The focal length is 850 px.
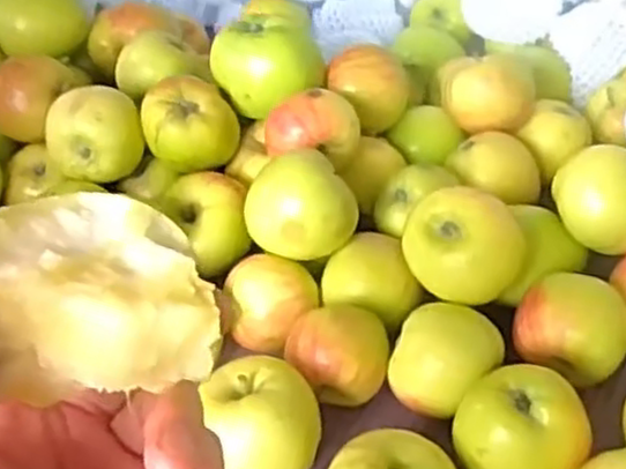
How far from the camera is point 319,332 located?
17.92 inches

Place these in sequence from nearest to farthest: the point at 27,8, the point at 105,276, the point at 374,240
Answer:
1. the point at 105,276
2. the point at 374,240
3. the point at 27,8

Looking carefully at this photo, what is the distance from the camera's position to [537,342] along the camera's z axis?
1.472 ft

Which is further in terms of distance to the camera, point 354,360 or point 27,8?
point 27,8

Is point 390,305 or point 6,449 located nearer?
point 6,449

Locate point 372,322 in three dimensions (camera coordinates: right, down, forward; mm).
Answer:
(33, 48, 465)

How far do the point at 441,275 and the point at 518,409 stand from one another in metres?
0.09

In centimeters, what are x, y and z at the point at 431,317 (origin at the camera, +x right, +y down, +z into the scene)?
(6.4, 4.4, 45.4)

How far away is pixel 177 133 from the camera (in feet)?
1.75

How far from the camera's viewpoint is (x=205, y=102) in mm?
548

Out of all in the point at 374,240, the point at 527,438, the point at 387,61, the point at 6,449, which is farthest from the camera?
the point at 387,61

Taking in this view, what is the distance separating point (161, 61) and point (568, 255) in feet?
1.01

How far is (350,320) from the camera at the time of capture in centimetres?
45.9

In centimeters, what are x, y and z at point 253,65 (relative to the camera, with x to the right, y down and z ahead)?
(-3.9, -11.0, 54.9)

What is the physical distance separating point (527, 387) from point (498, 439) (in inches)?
1.13

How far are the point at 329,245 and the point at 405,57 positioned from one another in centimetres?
25.8

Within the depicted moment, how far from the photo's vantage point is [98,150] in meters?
0.54

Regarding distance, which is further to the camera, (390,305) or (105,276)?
(390,305)

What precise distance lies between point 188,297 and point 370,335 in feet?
0.83

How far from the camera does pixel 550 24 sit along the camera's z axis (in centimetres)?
64.9

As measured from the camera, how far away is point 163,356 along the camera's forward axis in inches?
8.54

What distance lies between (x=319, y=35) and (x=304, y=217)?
301 mm

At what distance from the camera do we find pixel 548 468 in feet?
1.29
